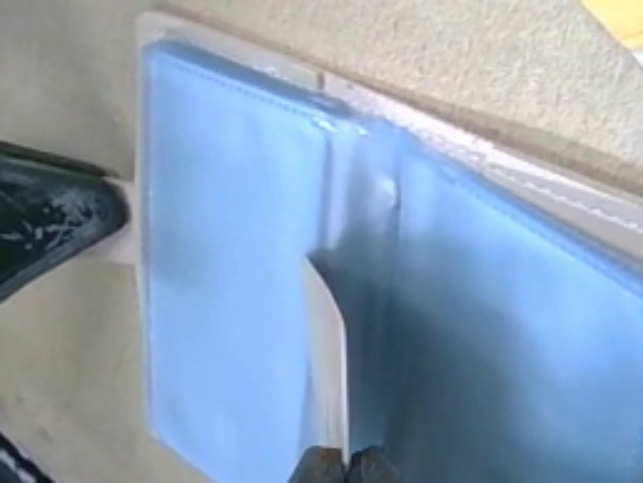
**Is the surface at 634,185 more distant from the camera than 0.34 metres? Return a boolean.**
false

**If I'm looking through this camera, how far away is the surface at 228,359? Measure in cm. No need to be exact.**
21 centimetres

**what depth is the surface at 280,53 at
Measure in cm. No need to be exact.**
19 centimetres

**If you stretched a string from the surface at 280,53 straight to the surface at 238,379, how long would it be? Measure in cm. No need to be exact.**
7 centimetres

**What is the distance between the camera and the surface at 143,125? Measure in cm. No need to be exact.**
22 centimetres

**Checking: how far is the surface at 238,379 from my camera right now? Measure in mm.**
207 millimetres

